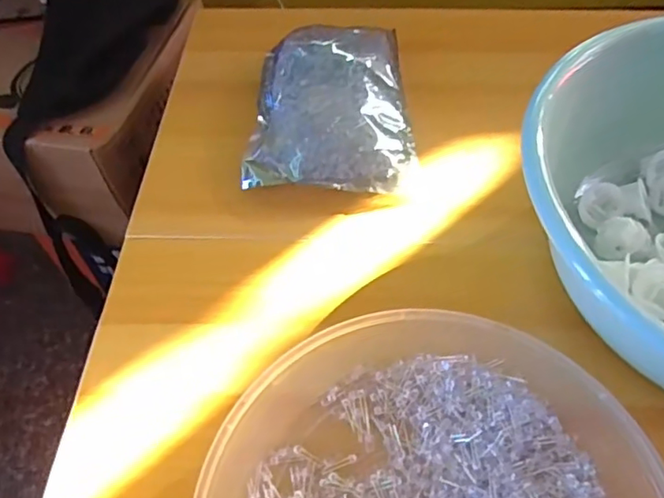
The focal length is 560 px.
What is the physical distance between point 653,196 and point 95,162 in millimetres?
484

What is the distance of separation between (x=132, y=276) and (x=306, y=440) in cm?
16.7

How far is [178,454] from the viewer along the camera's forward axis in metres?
0.326

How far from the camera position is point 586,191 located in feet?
1.294

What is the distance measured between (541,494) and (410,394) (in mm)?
85

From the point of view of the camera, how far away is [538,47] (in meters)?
0.507

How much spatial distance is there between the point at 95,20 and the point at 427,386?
0.507 metres

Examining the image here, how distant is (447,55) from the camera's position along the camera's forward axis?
1.727 ft

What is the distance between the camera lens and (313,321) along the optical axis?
0.371m

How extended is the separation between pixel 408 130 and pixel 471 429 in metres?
0.240

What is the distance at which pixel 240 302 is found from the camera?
0.383m

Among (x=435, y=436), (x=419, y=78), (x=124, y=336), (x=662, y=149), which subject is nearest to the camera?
(x=435, y=436)

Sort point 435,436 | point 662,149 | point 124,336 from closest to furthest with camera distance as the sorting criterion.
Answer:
point 435,436 < point 124,336 < point 662,149

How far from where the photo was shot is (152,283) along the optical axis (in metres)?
0.387

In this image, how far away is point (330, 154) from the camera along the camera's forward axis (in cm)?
43.0

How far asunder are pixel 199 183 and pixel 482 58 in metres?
0.288

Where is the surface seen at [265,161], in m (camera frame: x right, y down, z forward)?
(-0.051, -0.067, 0.431)

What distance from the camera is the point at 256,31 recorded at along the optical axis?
1.742 feet

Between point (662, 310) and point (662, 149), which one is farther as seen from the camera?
point (662, 149)

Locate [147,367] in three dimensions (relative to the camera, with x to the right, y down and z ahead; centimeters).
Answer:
(-11.7, 7.5, 35.5)

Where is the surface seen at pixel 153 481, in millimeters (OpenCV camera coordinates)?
(-101, 131, 317)

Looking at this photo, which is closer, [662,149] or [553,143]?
[553,143]

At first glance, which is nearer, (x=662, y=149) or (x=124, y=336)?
(x=124, y=336)
